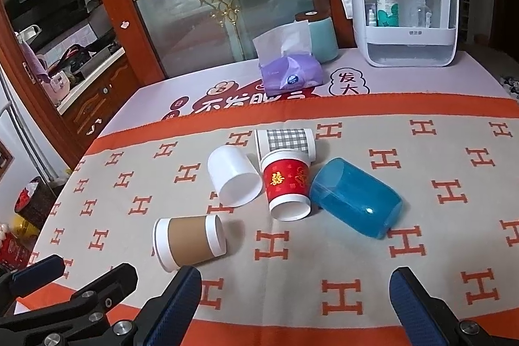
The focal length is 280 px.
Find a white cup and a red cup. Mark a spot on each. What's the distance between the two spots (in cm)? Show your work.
White cup: pixel (237, 180), depth ≈ 39.6 cm
Red cup: pixel (284, 168), depth ≈ 37.4 cm
Offset across the image ≈ 7.1 cm
Depth offset = 39.6 - 37.4 = 2.2 cm
Straight-line distance = √(offset across the image² + depth offset²) = √(7.1² + 2.2²) = 7.4 cm
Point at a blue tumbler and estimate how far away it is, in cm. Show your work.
Location: (342, 188)
Edges: (341, 220), (370, 175)
Apparent size = √((370 - 341)² + (220 - 175)²) = 54 px
Real size ≈ 6.9 cm
Depth = focal length · real size / apparent size = 280 · 6.9 / 54 = 35.8 cm
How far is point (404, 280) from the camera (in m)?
0.10
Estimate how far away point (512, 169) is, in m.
0.38
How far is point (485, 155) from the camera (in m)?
0.41
